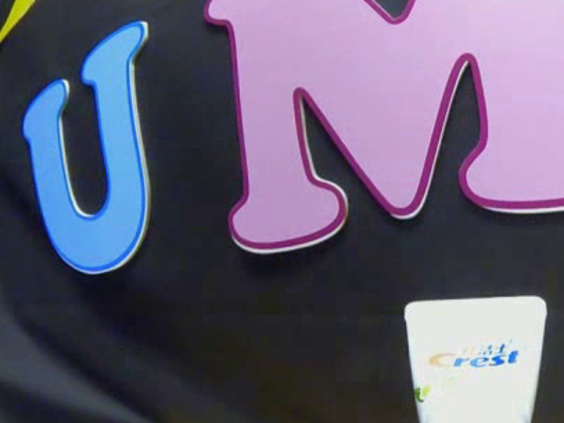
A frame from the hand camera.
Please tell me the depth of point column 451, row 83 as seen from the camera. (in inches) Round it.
I'd estimate 12 in.
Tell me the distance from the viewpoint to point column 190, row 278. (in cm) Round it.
Estimated at 48 cm.
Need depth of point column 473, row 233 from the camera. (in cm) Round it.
Around 31 cm.
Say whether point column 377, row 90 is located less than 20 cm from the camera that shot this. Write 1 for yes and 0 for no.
0
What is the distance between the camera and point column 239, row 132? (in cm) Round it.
That's 40 cm.
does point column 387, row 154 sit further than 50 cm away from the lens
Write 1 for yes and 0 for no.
0
